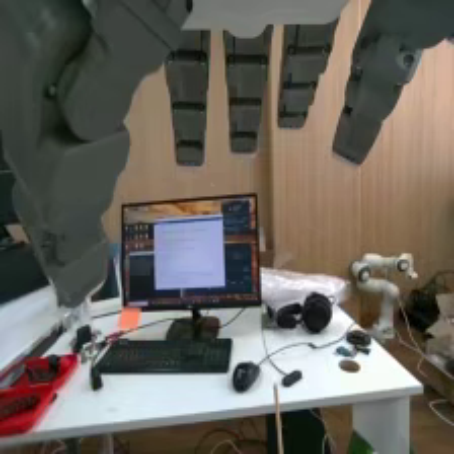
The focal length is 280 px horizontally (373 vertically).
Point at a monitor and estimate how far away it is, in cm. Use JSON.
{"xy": [195, 254], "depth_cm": 105.0}
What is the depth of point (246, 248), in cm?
103.4
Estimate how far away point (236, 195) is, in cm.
104.8
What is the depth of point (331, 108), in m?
2.492
